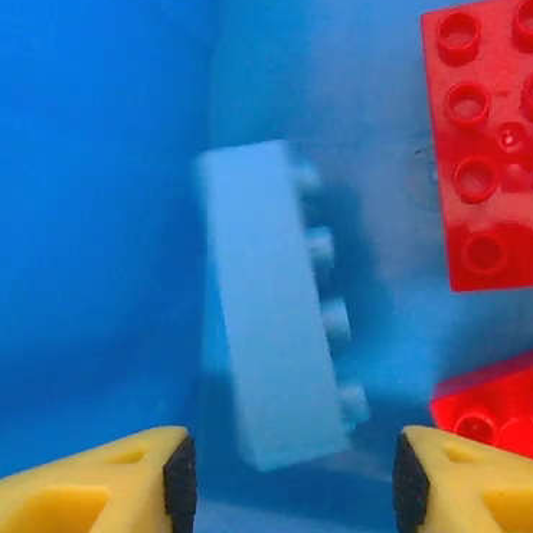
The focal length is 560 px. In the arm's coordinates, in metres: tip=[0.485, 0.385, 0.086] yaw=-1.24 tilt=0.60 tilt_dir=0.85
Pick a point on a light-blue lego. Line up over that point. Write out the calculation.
Light-blue lego: at (285, 258)
Where the gripper would land: (325, 425)
Offset right in the image ≈ -0.008 m
Offset up in the image ≈ 0.032 m
Image right, in the arm's axes = (cos(yaw), sin(yaw)) = (cos(-1.24), sin(-1.24)) = (0.325, -0.946)
Image up, in the arm's axes = (-sin(yaw), cos(yaw)) = (0.946, 0.325)
Move = offset right × image right + offset up × image up = -0.008 × (0.325, -0.946) + 0.032 × (0.946, 0.325) = (0.028, 0.018) m
New position = tip + move = (0.485, 0.385) + (0.028, 0.018) = (0.513, 0.403) m
Distance to move = √(0.028² + 0.018²) = 0.033 m
Lined up to begin with (within 0.02 m)? 0.033 ≥ 0.02, so no
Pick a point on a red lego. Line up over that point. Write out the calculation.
Red lego: at (504, 71)
Where the gripper would land: (325, 425)
Offset right in the image ≈ 0.035 m
Offset up in the image ≈ 0.074 m
Image right, in the arm's axes = (cos(yaw), sin(yaw)) = (cos(-1.24), sin(-1.24)) = (0.325, -0.946)
Image up, in the arm's axes = (-sin(yaw), cos(yaw)) = (0.946, 0.325)
Move = offset right × image right + offset up × image up = 0.035 × (0.325, -0.946) + 0.074 × (0.946, 0.325) = (0.081, -0.009) m
New position = tip + move = (0.485, 0.385) + (0.081, -0.009) = (0.566, 0.376) m
Distance to move = √(0.081² + (-0.009)²) = 0.081 m
Lined up to begin with (within 0.02 m)? 0.081 ≥ 0.02, so no
